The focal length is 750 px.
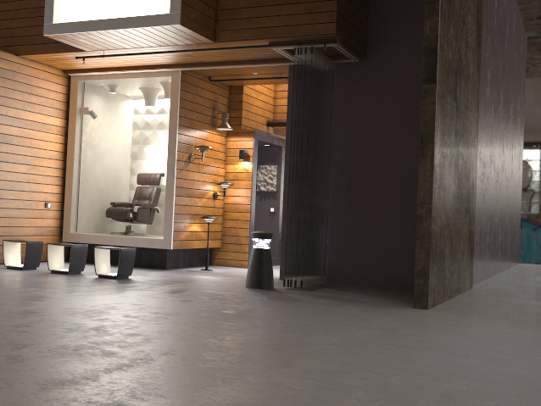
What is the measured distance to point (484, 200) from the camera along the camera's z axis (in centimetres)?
1235

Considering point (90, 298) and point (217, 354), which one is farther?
point (90, 298)

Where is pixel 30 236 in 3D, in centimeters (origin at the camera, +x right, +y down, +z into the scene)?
(-366, 51, 1121)

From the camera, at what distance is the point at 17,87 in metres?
10.8

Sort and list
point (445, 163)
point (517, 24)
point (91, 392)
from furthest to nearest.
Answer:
1. point (517, 24)
2. point (445, 163)
3. point (91, 392)

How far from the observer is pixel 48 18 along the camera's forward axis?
940 cm

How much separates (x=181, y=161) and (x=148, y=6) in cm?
233

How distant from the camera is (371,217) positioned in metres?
10.1

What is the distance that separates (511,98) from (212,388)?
45.3 ft

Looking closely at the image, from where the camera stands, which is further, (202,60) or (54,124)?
(54,124)

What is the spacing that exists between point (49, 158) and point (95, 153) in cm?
99

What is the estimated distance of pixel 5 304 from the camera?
6.41 metres

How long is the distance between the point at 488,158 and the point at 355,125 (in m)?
3.49

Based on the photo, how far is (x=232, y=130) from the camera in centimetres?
1225

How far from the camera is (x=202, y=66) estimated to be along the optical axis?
10831 mm

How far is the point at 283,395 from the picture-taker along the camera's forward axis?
12.2ft

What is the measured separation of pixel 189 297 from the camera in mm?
7795

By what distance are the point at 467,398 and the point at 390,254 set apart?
6.17m

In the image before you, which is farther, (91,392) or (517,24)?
(517,24)

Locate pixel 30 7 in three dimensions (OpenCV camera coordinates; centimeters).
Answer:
(-348, -285, 1068)

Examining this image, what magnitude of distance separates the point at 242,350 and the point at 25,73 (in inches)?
298

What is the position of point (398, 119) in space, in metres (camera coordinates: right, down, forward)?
(1.69, -1.11, 10.04)

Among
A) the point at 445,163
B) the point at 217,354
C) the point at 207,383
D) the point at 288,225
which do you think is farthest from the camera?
the point at 288,225
